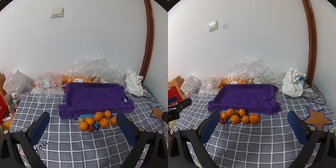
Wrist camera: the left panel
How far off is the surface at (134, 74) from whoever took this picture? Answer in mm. about 544 millimeters
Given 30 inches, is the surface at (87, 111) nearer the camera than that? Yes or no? yes
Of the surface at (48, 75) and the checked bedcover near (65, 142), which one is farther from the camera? the surface at (48, 75)
